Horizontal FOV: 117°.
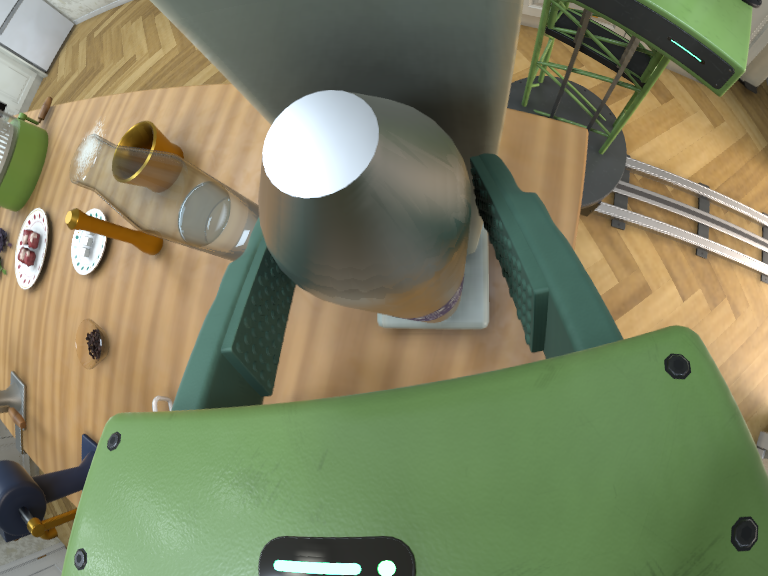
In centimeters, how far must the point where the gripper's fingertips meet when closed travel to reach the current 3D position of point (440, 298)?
4.7

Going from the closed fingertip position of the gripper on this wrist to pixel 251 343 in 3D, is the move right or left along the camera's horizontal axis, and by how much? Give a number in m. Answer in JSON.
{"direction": "left", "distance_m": 0.034}

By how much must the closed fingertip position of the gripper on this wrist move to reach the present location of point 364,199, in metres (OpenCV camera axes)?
(-0.003, 0.019, -0.073)

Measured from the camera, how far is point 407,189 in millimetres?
73

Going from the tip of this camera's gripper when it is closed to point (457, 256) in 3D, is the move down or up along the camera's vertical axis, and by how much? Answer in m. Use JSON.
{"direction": "down", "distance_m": 0.027}

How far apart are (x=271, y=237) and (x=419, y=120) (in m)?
0.045

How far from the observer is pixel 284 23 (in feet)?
0.251

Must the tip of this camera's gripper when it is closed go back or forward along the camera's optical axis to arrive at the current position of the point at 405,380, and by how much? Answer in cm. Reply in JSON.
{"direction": "forward", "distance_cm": 26.4}

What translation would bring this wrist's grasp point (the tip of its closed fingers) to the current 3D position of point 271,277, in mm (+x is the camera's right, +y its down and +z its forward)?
(-34, 32, -27)

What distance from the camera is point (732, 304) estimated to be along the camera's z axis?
107.8 centimetres

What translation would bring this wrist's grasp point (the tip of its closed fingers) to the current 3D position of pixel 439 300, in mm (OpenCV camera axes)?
(24, 41, 13)

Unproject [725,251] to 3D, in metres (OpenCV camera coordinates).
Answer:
(1.378, -0.147, 1.071)

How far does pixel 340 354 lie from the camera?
1.390 ft

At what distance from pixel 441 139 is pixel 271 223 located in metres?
0.045

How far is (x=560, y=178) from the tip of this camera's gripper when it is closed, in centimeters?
34.1

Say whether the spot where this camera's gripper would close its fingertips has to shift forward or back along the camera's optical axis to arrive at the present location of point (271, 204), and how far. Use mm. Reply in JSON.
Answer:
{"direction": "back", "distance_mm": 66}

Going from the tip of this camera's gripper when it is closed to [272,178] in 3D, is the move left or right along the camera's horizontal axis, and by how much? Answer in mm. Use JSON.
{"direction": "left", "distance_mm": 21}

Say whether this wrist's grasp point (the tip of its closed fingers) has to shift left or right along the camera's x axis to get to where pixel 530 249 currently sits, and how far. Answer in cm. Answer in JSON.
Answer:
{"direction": "right", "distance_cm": 3.5}

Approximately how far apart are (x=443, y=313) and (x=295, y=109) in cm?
19.4

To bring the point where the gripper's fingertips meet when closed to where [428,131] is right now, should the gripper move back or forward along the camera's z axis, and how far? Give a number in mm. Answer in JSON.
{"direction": "back", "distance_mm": 60}
